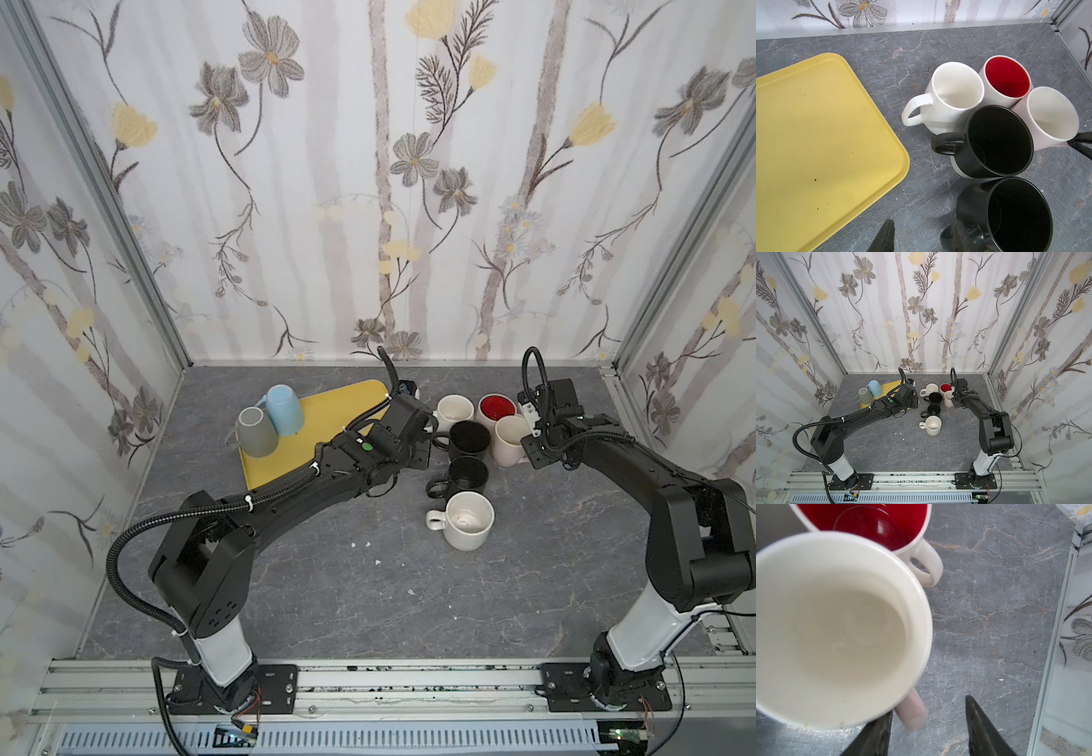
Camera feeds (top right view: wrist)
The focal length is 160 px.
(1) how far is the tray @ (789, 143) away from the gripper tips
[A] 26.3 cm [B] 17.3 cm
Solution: A
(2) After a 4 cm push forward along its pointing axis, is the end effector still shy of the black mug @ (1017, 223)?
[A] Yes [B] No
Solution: A
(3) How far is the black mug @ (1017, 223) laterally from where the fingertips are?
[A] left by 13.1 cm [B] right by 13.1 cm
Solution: B
